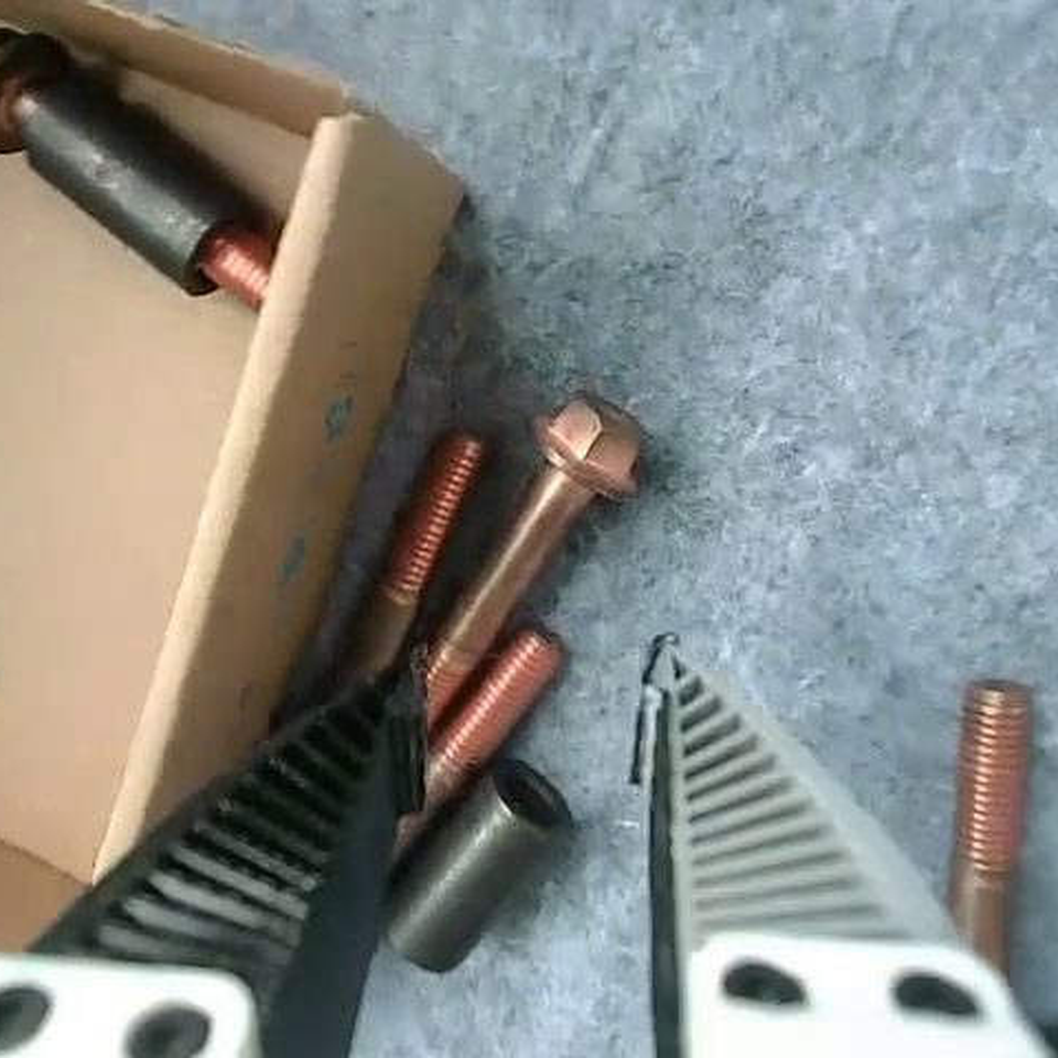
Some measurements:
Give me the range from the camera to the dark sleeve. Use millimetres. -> 164 mm
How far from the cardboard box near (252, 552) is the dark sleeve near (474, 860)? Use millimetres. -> 67 mm
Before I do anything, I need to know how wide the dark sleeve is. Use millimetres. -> 17 mm
